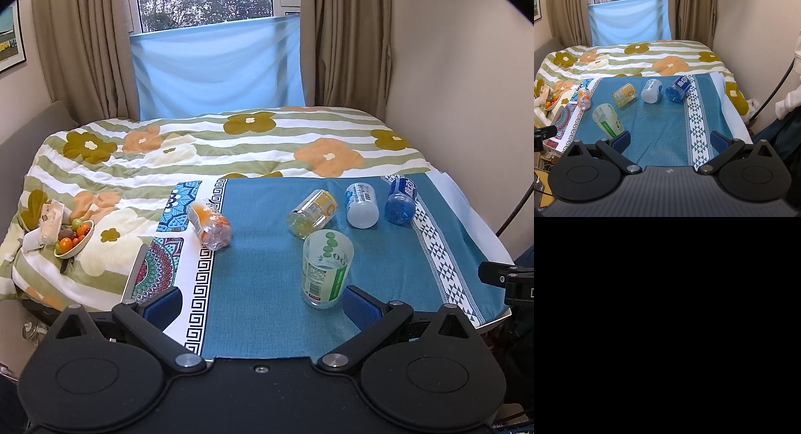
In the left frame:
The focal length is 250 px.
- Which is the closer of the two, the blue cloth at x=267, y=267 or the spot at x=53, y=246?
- The blue cloth at x=267, y=267
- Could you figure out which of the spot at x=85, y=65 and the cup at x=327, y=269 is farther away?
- The spot at x=85, y=65
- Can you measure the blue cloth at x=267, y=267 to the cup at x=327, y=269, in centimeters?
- 15cm
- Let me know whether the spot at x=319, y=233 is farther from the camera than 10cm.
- Yes
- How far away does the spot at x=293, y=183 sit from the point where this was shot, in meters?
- 0.58m
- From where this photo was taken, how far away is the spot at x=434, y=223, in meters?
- 0.46m
